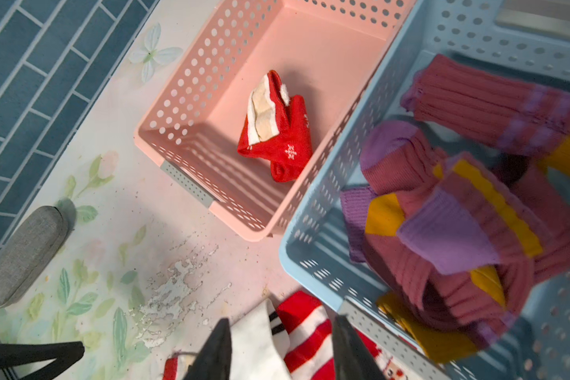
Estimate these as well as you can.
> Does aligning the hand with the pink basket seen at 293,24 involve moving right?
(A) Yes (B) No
A
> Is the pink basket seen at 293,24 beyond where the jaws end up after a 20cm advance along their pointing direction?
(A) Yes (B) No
A
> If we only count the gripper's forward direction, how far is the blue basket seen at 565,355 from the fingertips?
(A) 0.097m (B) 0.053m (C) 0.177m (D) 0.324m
B
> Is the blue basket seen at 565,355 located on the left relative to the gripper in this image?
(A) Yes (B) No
B
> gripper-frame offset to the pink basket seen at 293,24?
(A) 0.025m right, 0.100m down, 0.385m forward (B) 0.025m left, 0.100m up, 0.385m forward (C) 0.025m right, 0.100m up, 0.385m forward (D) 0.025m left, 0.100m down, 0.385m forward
C
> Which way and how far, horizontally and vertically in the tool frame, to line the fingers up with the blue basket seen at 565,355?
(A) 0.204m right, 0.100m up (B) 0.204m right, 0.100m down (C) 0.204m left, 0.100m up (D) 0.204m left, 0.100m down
B
